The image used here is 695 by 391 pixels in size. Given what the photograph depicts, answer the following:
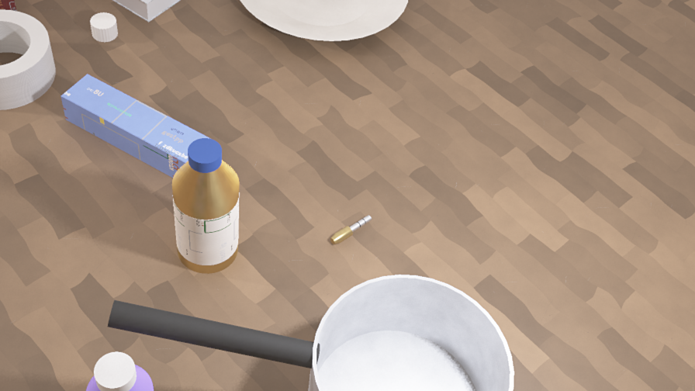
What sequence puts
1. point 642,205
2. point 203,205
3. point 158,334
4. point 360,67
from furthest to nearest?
point 360,67
point 642,205
point 203,205
point 158,334

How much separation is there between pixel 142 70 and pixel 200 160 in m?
0.320

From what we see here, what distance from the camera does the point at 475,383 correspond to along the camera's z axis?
2.603 feet

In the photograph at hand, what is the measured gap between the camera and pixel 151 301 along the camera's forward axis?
82.0 cm

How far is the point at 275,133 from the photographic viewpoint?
97.4 centimetres

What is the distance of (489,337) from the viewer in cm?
74.8

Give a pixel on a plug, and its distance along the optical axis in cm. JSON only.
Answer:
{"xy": [348, 230], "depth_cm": 88.5}

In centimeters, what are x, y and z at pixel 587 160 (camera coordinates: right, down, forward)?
(28.6, -4.2, 100.4)

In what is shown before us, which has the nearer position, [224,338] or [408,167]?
[224,338]

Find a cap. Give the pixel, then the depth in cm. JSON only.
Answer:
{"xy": [104, 27], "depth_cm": 102.3}

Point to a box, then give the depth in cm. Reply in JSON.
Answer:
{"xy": [129, 124], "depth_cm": 90.6}

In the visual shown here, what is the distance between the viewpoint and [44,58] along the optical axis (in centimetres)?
94.7

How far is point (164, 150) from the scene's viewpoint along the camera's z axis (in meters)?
0.889

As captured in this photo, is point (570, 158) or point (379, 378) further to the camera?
point (570, 158)

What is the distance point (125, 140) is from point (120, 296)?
186mm

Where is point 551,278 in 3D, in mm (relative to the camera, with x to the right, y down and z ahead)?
(215, 88, 890)

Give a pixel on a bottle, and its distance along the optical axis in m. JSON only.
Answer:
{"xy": [206, 209], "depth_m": 0.764}

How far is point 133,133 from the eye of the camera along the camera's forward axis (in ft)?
2.948

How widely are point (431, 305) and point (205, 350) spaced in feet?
0.711

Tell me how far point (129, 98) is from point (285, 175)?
0.191 metres

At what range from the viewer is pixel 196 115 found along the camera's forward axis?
0.977m
